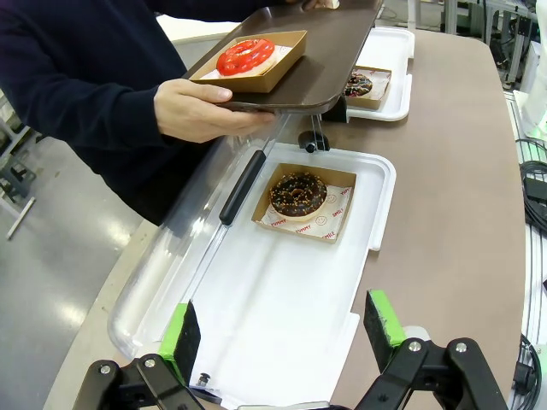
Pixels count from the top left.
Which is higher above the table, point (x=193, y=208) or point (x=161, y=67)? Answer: point (x=161, y=67)
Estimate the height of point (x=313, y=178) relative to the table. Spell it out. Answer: three centimetres
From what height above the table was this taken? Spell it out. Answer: forty-three centimetres
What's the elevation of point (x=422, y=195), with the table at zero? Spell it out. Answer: zero centimetres
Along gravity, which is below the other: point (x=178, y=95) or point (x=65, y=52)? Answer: point (x=178, y=95)
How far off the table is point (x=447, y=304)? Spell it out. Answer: zero centimetres
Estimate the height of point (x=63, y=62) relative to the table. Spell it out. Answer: thirty-three centimetres
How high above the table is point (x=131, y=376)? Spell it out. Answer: thirty-four centimetres
